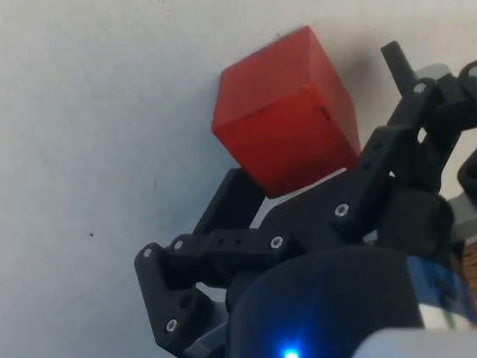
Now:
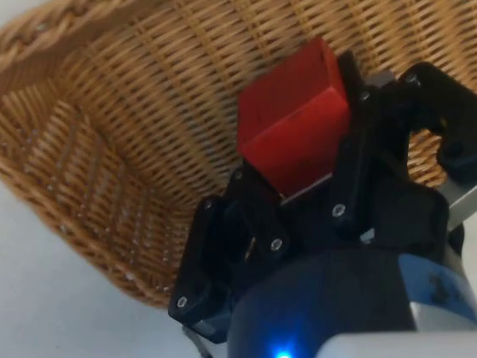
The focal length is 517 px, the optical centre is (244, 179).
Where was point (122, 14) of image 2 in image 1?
out of view
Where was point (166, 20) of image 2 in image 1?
out of view
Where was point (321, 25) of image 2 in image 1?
out of view
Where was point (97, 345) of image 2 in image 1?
out of view
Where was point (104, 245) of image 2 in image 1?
out of view
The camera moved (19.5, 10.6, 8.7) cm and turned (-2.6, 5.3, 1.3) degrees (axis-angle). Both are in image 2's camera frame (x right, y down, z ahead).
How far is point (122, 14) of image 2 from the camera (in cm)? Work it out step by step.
Same point in image 1: out of view, so can't triangulate
Depth: about 22.9 cm
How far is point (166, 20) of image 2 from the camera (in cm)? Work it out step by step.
Same point in image 1: out of view, so can't triangulate
Depth: about 26.2 cm
